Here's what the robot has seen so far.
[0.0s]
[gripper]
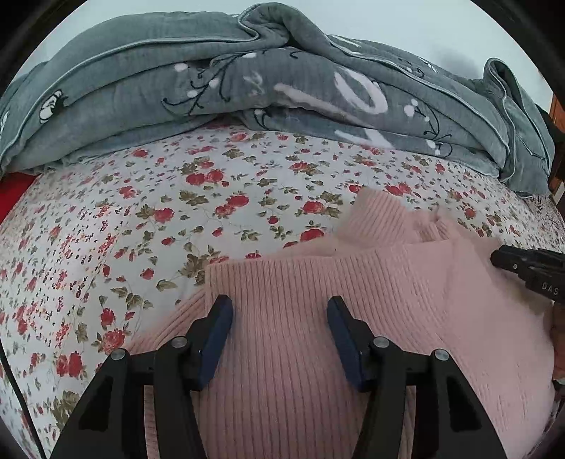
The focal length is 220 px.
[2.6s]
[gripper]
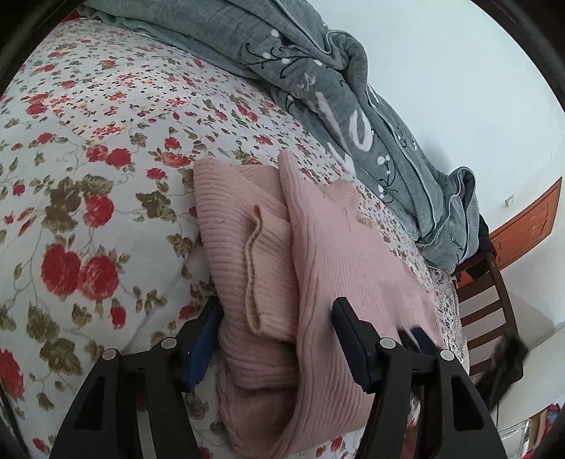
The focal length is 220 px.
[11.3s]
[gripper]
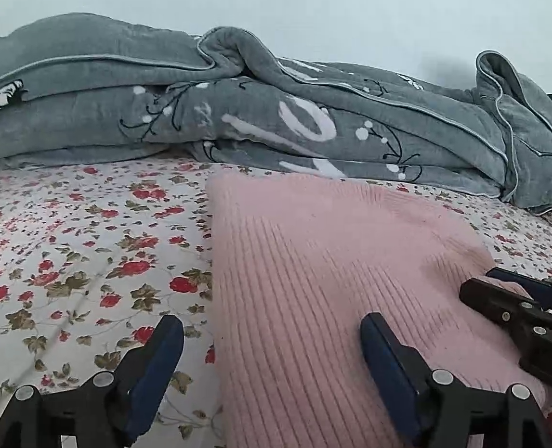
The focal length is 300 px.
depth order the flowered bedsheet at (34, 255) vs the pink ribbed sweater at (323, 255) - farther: The flowered bedsheet
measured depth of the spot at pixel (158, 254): 221 millimeters
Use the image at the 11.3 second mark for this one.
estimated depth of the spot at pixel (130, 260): 209 millimeters
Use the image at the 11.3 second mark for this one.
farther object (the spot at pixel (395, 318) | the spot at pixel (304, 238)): The spot at pixel (304, 238)
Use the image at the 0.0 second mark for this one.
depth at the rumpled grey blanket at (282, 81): 229 millimeters
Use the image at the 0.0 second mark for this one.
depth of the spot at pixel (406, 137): 286 millimeters
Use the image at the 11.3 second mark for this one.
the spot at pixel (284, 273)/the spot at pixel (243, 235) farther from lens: The spot at pixel (243, 235)
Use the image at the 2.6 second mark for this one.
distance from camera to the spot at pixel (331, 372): 87 millimeters
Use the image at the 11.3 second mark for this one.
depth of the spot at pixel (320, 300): 125 millimeters
